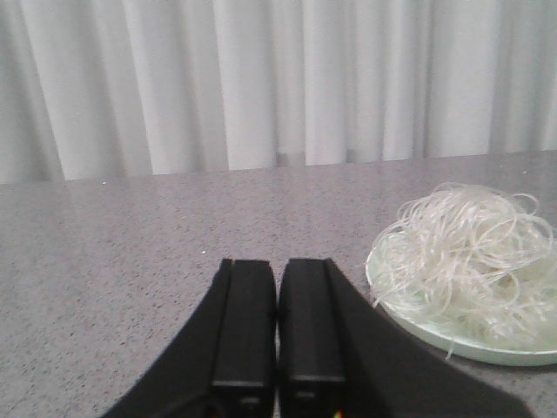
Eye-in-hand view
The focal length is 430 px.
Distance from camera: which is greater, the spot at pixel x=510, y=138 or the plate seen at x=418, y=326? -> the spot at pixel x=510, y=138
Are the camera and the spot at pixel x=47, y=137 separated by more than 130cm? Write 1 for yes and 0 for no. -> 0
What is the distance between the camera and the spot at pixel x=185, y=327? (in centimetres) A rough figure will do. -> 8cm
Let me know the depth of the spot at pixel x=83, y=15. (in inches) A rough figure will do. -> 27in
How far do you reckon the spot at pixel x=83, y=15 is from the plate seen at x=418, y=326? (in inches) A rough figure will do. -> 26in
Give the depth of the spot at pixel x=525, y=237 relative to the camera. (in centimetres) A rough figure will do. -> 31cm
